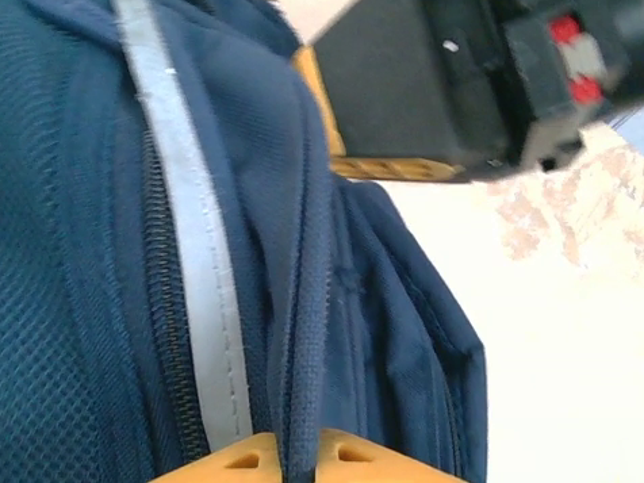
Which is closer: pixel x=95, y=390, pixel x=436, y=26? pixel x=95, y=390
Pixel x=14, y=276 is how far from the camera? I need it in mm. 103 millimetres
From where the camera is, is pixel x=207, y=257 the more distant one compared to pixel x=579, y=190? Yes or no? no
